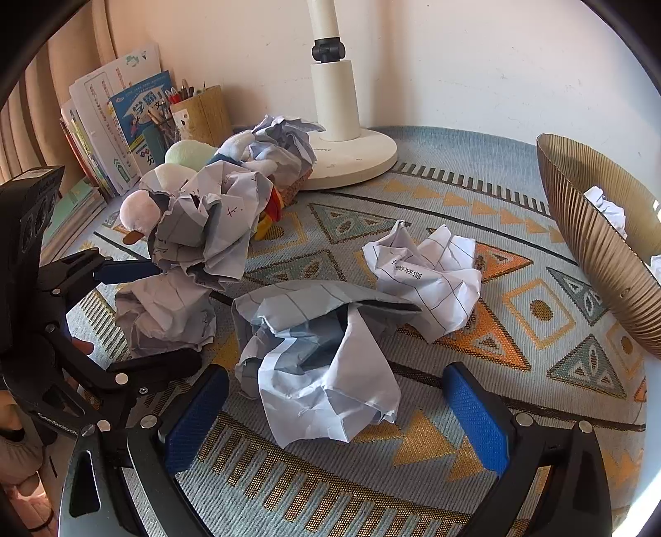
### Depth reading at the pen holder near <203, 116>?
11.0 inches

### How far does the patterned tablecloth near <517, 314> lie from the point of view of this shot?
4.5 inches

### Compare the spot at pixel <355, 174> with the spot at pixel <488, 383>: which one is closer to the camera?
the spot at pixel <488, 383>

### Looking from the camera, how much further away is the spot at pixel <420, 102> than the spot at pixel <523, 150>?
1.2 inches

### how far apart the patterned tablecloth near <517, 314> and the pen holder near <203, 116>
17.1 inches

